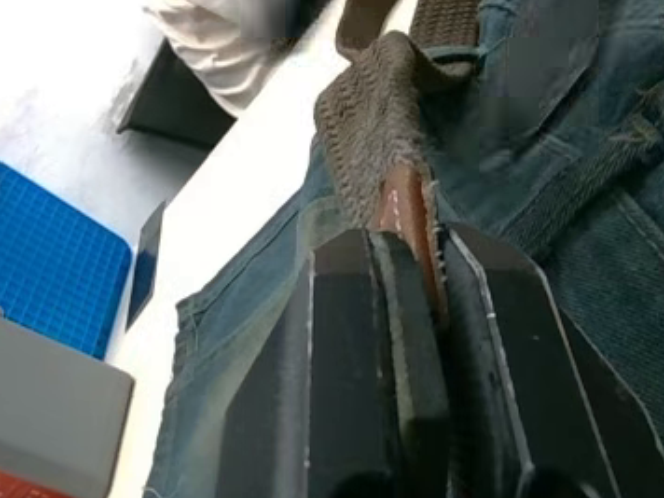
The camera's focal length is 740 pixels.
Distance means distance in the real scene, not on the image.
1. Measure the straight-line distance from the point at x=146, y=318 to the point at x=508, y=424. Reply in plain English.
Taking depth into account, the point at x=146, y=318 and the point at x=508, y=424 are 604 millimeters apart.
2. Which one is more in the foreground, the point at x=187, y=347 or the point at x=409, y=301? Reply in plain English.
Between the point at x=187, y=347 and the point at x=409, y=301, the lens is nearest to the point at x=409, y=301.
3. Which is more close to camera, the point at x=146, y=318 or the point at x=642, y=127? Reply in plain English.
In this photo, of the point at x=146, y=318 and the point at x=642, y=127, the one closer to the camera is the point at x=642, y=127.
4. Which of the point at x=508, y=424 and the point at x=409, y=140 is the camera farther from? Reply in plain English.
Given the point at x=508, y=424 and the point at x=409, y=140, the farther one from the lens is the point at x=409, y=140.
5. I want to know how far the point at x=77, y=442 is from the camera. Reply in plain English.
The distance between the lens and the point at x=77, y=442 is 505 millimeters.
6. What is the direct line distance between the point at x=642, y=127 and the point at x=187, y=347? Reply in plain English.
Taking depth into account, the point at x=642, y=127 and the point at x=187, y=347 are 350 millimeters apart.
